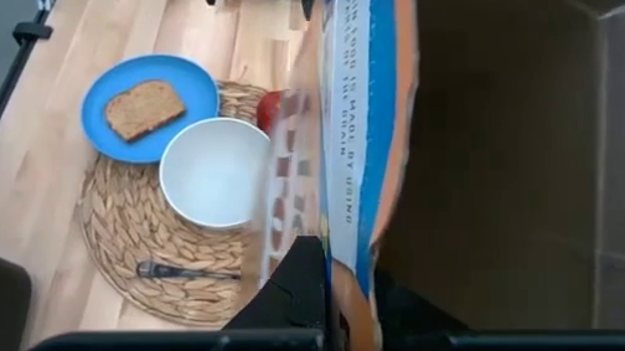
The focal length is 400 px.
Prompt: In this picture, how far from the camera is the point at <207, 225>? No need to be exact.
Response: 47cm

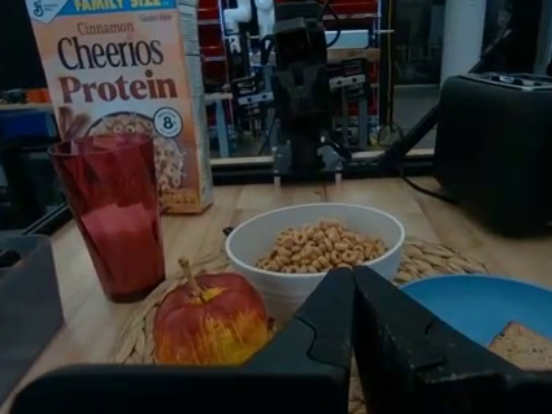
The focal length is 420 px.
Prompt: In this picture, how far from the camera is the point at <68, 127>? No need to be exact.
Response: 64cm

